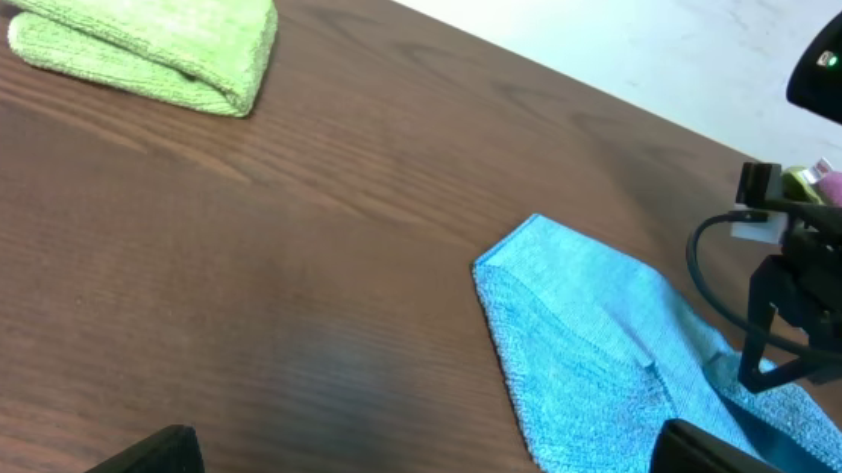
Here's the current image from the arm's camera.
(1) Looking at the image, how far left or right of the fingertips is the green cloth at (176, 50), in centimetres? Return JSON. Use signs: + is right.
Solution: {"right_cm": -14.6}
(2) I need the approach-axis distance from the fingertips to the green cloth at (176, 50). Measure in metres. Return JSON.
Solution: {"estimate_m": 0.255}
